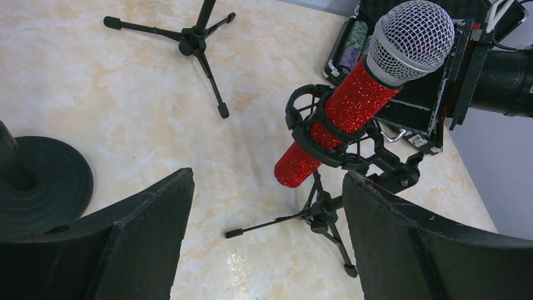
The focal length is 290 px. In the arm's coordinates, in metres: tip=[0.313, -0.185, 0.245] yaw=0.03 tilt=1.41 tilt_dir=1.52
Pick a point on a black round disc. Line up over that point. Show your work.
Black round disc: pixel (16, 213)
Where the gripper would land: (178, 247)
Offset right in the picture ≈ -0.154 m
Offset up in the picture ≈ 0.016 m
Picture right, in the arm's axes = (cos(yaw), sin(yaw)) = (cos(0.03), sin(0.03)) = (1.000, 0.030)
Picture up, in the arm's axes = (-sin(yaw), cos(yaw)) = (-0.030, 1.000)
Move = offset right × picture right + offset up × picture up = -0.154 × (1.000, 0.030) + 0.016 × (-0.030, 1.000) = (-0.154, 0.011) m
Goal = tip + move = (0.313, -0.185) + (-0.154, 0.011) = (0.159, -0.174) m
Length of the move = √((-0.154)² + 0.011²) = 0.154 m
Lined up before the move (within 0.02 m)? 0.154 ≥ 0.02, so no
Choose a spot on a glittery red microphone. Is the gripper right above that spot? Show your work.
Glittery red microphone: pixel (412, 41)
Where the gripper would land: (178, 247)
Offset right in the picture ≈ 0.077 m
Offset up in the picture ≈ 0.084 m
Picture right, in the arm's axes = (cos(yaw), sin(yaw)) = (cos(0.03), sin(0.03)) = (1.000, 0.030)
Picture up, in the arm's axes = (-sin(yaw), cos(yaw)) = (-0.030, 1.000)
Move = offset right × picture right + offset up × picture up = 0.077 × (1.000, 0.030) + 0.084 × (-0.030, 1.000) = (0.074, 0.086) m
Goal = tip + move = (0.313, -0.185) + (0.074, 0.086) = (0.387, -0.099) m
Length of the move = √(0.074² + 0.086²) = 0.113 m
Lined up (within 0.02 m)? 0.113 ≥ 0.02, so no
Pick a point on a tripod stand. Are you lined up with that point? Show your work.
Tripod stand: pixel (192, 37)
Where the gripper would land: (178, 247)
Offset right in the picture ≈ -0.030 m, ignoring height (the point only appears right of the landing spot because of the viewpoint)
Offset up in the picture ≈ 0.276 m
Picture right, in the arm's axes = (cos(yaw), sin(yaw)) = (cos(0.03), sin(0.03)) = (1.000, 0.030)
Picture up, in the arm's axes = (-sin(yaw), cos(yaw)) = (-0.030, 1.000)
Move = offset right × picture right + offset up × picture up = -0.030 × (1.000, 0.030) + 0.276 × (-0.030, 1.000) = (-0.038, 0.275) m
Goal = tip + move = (0.313, -0.185) + (-0.038, 0.275) = (0.275, 0.090) m
Length of the move = √((-0.038)² + 0.275²) = 0.278 m
Lined up (within 0.02 m)? 0.278 ≥ 0.02, so no
